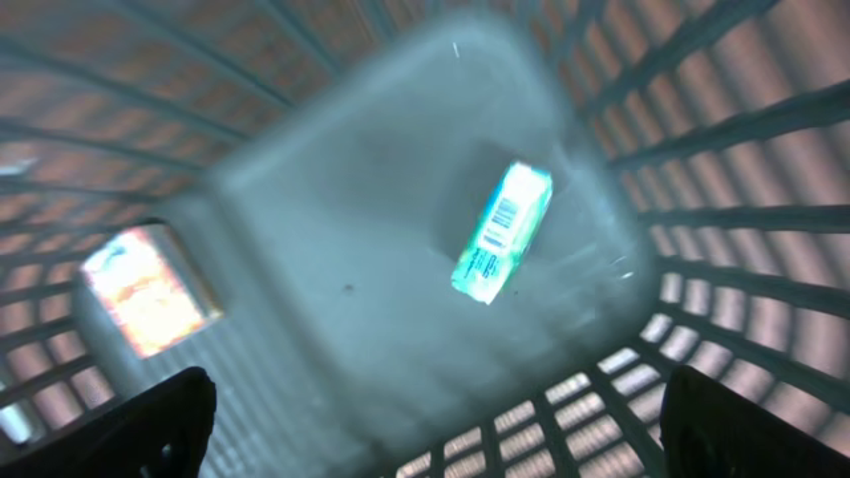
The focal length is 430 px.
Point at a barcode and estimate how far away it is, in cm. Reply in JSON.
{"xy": [502, 218], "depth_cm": 22.5}
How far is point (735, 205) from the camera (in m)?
0.163
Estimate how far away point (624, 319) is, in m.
0.264
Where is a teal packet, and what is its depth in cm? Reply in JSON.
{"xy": [492, 256], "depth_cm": 22.6}
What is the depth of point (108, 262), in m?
0.275
